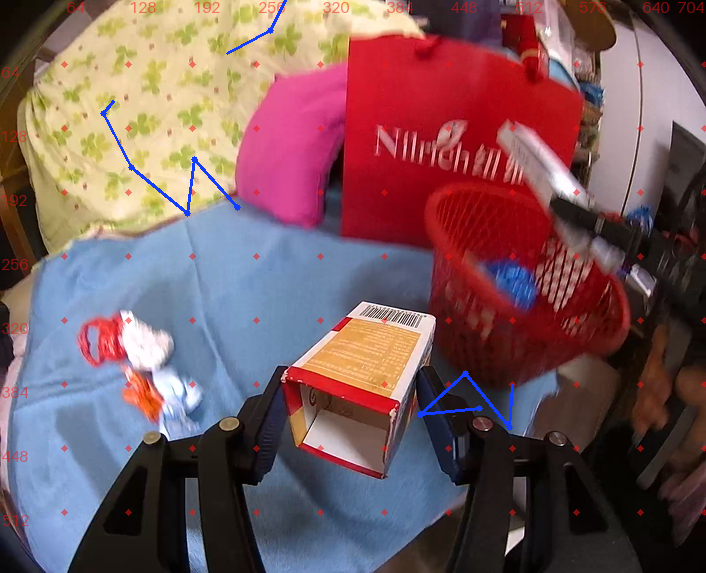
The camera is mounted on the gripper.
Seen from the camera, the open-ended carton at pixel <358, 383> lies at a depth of 9.4 cm.
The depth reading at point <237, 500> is 4.6 cm.
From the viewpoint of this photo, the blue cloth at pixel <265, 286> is 36.0 cm away.
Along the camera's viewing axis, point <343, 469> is 18.9 cm out.
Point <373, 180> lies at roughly 32.4 cm from the camera.
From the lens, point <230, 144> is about 77.8 cm away.
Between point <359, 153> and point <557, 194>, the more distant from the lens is point <359, 153>.
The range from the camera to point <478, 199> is 25.8 cm.
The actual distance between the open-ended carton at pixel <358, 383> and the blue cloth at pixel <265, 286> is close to 29.5 cm.
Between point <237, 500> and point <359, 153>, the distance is 35.1 cm.
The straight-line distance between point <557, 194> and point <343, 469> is 26.0 cm.
